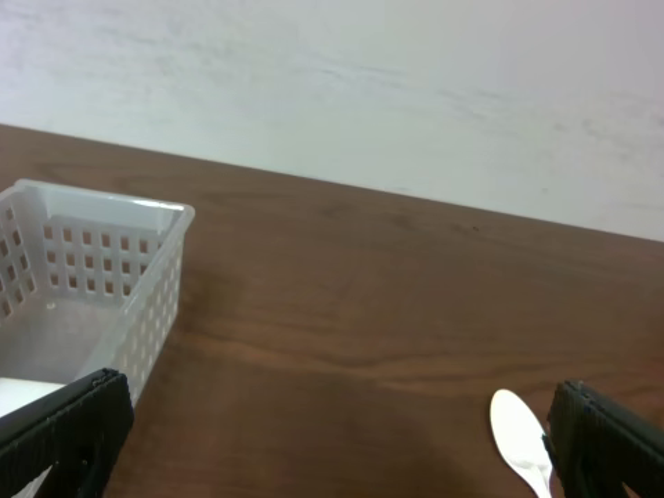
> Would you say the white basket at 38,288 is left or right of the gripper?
Left
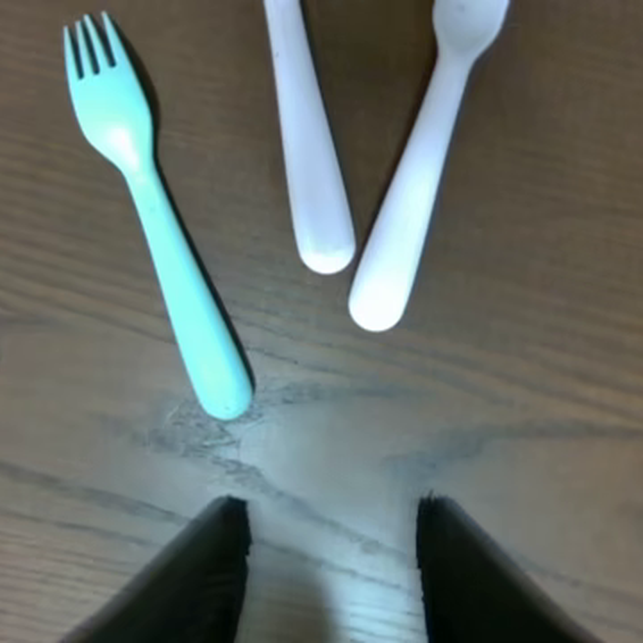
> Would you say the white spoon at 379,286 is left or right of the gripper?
Right
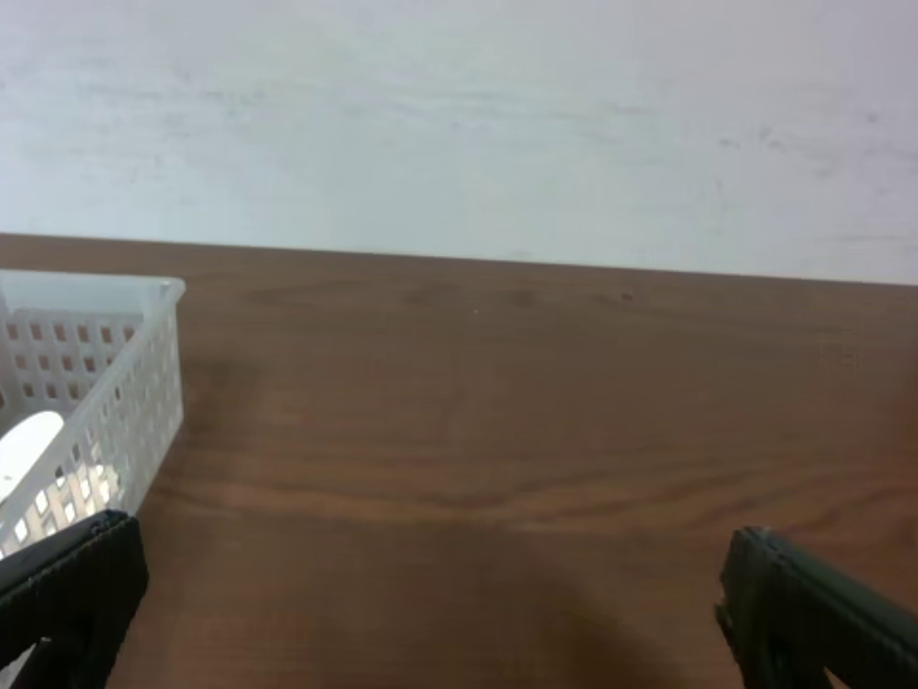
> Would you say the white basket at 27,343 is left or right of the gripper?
Left
